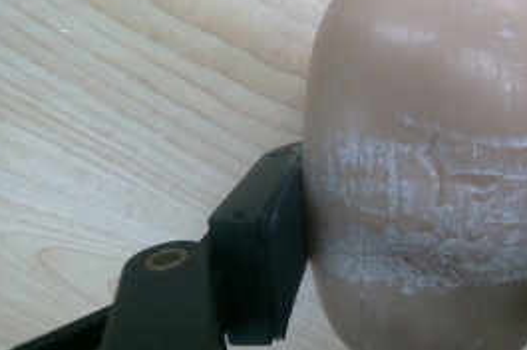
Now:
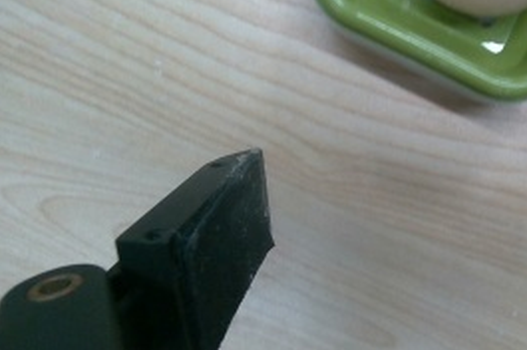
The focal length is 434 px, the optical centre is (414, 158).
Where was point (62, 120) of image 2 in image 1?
[60, 174]
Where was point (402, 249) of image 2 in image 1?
hidden
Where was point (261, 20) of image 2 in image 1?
[268, 92]
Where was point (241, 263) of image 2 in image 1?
on the gripper
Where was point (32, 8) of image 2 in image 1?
[33, 59]
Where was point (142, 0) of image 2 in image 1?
[146, 61]
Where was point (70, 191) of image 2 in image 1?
[66, 242]
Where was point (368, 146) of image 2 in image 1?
hidden
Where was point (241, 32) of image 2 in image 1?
[247, 103]
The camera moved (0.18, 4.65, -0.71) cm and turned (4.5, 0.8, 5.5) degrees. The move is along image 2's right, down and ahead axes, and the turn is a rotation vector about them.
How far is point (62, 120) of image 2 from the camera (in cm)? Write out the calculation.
Match in image 1: (60, 174)
Lens distortion: small
With the camera's turn undone = (60, 174) rotated by (-4.5, -0.8, -5.5) degrees = (51, 244)
Disparity in y = 244 - 120 = 124 px
Pixels from centre = 244 - 158 = 86 px
Depth = (focal length * move down - pixels from centre * move ahead) / disparity = (434 * 4.65 - 86 * (-0.71)) / 124 = (2018.1 - (-61.06)) / 124 = 2079.16 / 124 = 16.8 cm
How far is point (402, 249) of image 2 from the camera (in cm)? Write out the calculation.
Match in image 1: hidden, so can't triangulate
Depth ≈ 18.5 cm
